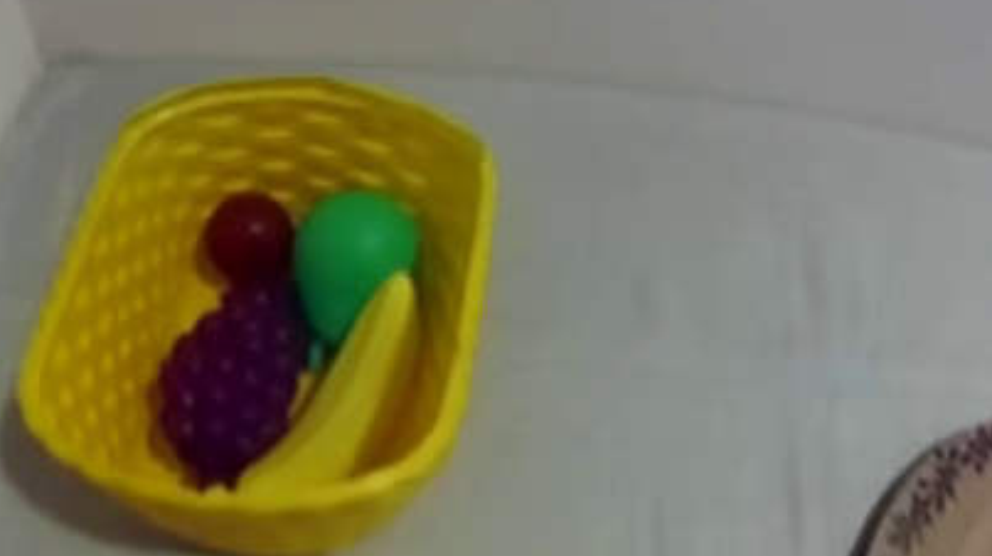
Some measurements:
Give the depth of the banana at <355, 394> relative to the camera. ~44.2 cm
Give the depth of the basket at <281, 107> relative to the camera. ~46.6 cm
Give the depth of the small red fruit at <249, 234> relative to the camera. ~48.4 cm
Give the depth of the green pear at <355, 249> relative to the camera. ~46.0 cm
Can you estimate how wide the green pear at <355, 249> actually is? ~7.2 cm
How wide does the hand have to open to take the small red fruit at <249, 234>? ~4.8 cm
